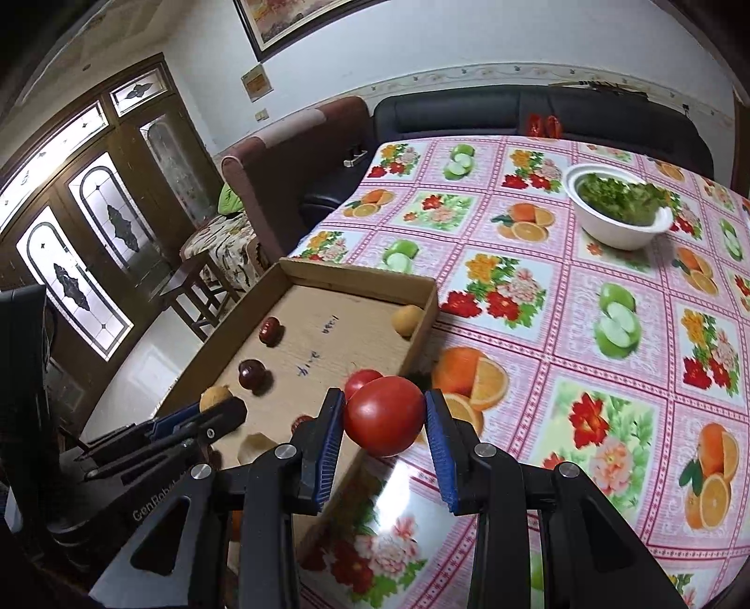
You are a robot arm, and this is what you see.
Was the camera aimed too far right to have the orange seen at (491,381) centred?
no
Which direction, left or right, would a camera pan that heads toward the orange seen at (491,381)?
right
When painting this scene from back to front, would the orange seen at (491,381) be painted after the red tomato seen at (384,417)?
no
